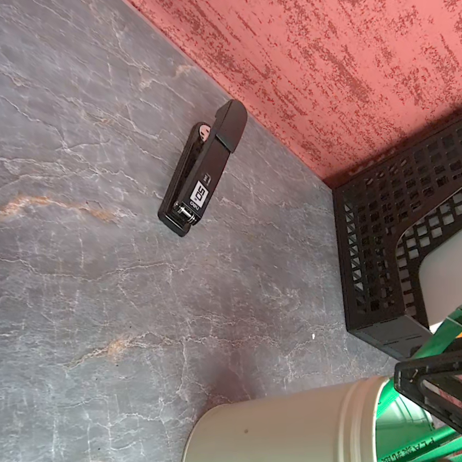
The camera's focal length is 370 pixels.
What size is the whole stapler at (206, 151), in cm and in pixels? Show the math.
Physical size ~ 14.6 cm
Endpoints: (170, 228), (232, 100)
Apparent size = sqrt((232 - 170)**2 + (228 - 100)**2) = 142 px
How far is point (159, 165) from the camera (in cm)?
36.1
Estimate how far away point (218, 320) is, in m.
0.355
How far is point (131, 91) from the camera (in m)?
0.364
